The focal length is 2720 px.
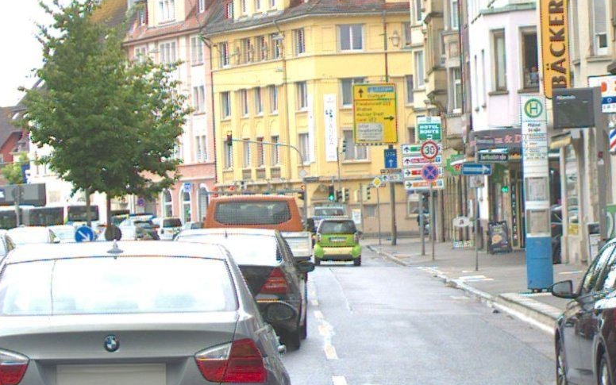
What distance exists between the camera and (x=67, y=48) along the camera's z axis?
59.6m

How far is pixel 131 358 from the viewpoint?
498 inches

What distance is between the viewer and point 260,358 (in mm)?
12792

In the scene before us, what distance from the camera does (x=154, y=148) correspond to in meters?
59.5

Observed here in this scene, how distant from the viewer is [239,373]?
12667 mm

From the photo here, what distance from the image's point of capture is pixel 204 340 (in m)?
12.7
